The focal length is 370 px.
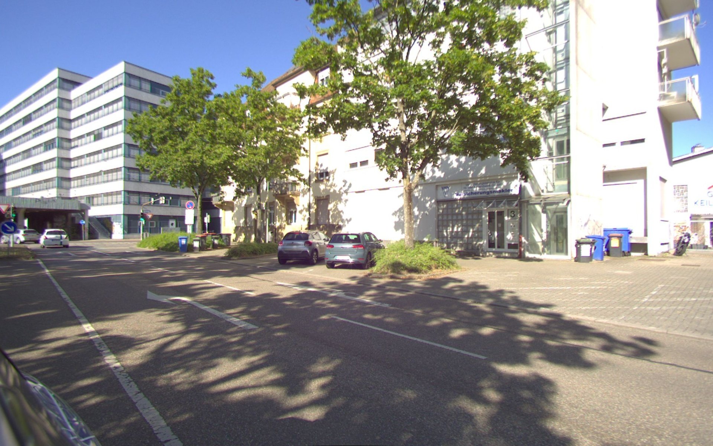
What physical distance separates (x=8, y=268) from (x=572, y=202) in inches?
878

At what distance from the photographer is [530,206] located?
17.3m

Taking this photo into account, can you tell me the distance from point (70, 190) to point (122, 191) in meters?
22.5

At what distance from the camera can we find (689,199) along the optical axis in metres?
28.6

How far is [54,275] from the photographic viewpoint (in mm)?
12041

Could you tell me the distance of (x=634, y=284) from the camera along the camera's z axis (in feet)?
32.7

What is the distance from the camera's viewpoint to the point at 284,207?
105ft

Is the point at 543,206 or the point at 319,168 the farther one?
the point at 319,168

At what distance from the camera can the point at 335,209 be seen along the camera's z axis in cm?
2727

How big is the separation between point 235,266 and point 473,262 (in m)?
10.6

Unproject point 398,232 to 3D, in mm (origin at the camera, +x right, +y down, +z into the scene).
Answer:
(2932, 674, 22803)

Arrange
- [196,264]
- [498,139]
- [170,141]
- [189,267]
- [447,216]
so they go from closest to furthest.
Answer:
[498,139] < [189,267] < [196,264] < [447,216] < [170,141]

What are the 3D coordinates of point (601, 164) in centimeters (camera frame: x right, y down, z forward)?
(1206, -269, 1782)

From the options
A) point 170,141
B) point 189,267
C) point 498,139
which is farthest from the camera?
point 170,141

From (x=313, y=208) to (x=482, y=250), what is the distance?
14.3m

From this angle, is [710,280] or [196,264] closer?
[710,280]

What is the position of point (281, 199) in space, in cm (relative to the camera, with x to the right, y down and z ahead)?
(-599, -184, 3186)

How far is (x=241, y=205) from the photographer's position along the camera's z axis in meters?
38.5

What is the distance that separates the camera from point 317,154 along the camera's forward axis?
2882cm

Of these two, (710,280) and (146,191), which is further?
(146,191)

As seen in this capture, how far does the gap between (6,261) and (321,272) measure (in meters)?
14.5

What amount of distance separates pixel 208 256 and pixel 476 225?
50.8 ft

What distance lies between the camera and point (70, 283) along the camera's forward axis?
1043 cm
